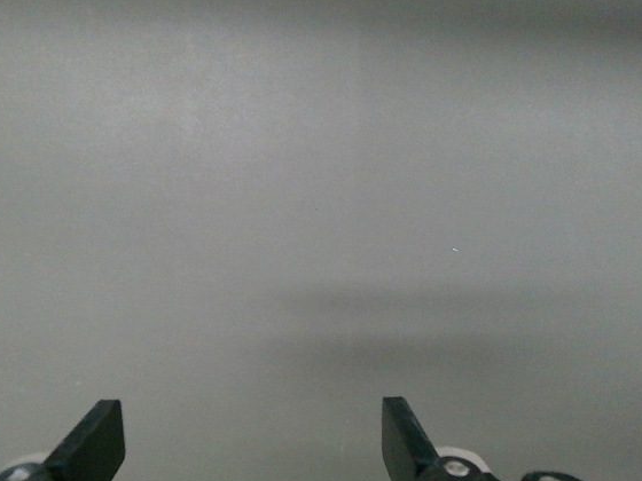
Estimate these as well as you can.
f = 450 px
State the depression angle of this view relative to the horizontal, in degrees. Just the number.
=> 80
